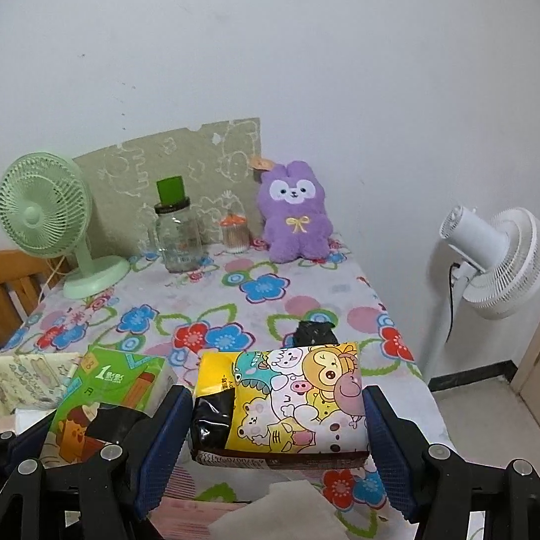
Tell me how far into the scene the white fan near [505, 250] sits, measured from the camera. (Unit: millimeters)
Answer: about 538 mm
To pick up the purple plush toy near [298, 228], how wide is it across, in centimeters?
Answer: about 12.2 cm
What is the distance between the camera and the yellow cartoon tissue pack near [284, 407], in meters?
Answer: about 0.110 m
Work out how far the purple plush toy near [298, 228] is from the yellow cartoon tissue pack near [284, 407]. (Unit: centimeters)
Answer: about 49.5 cm
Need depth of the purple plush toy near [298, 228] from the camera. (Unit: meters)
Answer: about 0.563 m
